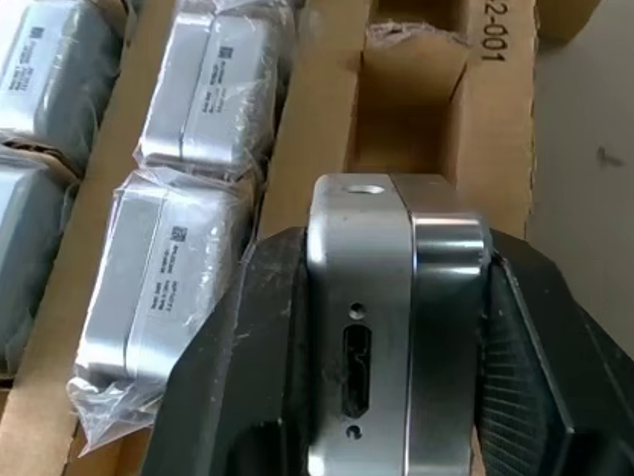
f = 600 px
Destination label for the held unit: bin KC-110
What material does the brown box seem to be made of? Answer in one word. Cardboard
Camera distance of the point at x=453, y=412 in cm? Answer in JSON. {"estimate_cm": 8.2}
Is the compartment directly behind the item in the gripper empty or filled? Empty
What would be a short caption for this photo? Gripper holding a silver metal device
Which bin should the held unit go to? KC-110
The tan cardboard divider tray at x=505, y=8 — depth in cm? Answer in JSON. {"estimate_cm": 15.2}
